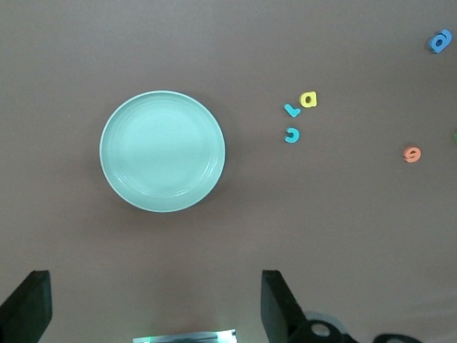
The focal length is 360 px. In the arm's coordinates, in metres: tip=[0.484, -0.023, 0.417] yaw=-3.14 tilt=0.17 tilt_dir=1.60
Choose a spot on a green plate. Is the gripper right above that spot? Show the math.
Green plate: pixel (161, 147)
Going straight down, the gripper lands at: (171, 115)
Offset right in the picture ≈ -0.018 m
Offset up in the picture ≈ -0.053 m
Picture right, in the arm's axes = (cos(yaw), sin(yaw)) = (cos(-3.14), sin(-3.14)) = (-1.000, -0.002)
Picture up, in the arm's axes = (-sin(yaw), cos(yaw)) = (0.002, -1.000)
Move = offset right · picture right + offset up · picture up = -0.018 · (-1.000, -0.002) + (-0.053) · (0.002, -1.000) = (0.018, 0.053) m
Goal = tip + move = (0.484, -0.023) + (0.018, 0.053) = (0.502, 0.030) m
Distance to move = √(0.018² + 0.053²) = 0.056 m
Lined up (within 0.02 m)? 0.056 ≥ 0.02, so no
